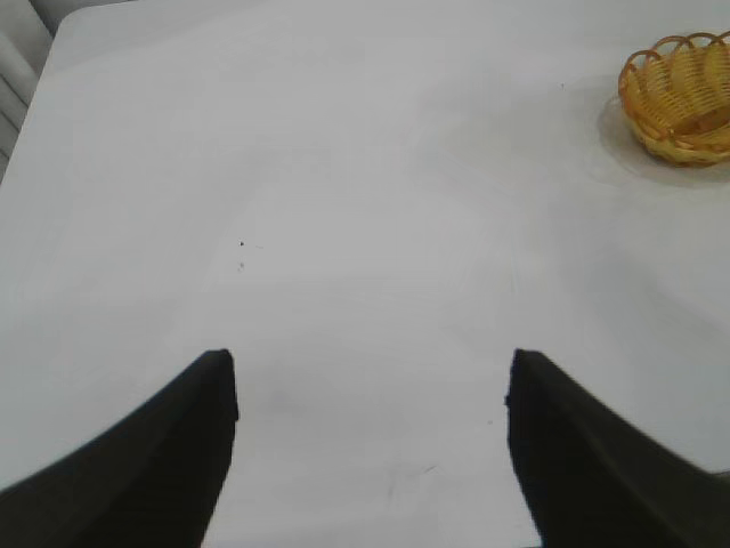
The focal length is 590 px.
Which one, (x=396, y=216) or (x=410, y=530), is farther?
(x=396, y=216)

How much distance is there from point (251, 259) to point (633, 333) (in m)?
0.283

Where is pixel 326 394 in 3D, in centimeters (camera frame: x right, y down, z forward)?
(-3.0, 9.0, 39.2)

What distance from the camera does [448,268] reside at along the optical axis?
446 mm

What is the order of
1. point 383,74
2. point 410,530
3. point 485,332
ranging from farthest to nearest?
point 383,74 → point 485,332 → point 410,530

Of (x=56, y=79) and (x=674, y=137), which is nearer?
(x=674, y=137)

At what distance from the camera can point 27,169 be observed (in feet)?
1.746

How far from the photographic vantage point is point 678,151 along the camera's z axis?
0.471m

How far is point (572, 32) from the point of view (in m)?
0.607

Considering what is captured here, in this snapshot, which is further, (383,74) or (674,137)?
(383,74)

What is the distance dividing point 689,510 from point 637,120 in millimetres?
482

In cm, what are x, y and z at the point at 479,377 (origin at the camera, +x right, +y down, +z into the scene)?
(7.2, 7.9, 39.3)

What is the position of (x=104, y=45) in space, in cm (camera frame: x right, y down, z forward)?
(-28.8, -22.9, 63.8)

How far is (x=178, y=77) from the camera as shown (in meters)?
0.598

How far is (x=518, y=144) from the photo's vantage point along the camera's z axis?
518mm

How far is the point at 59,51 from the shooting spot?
634 mm

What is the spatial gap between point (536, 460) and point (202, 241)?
1.333ft

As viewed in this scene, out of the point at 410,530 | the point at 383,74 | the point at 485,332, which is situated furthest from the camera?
the point at 383,74

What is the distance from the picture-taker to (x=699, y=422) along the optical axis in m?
0.369

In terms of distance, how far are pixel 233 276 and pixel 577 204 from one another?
27.8cm

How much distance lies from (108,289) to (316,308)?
0.161 metres

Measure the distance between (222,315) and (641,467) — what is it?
382 millimetres

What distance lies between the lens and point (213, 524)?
350 mm
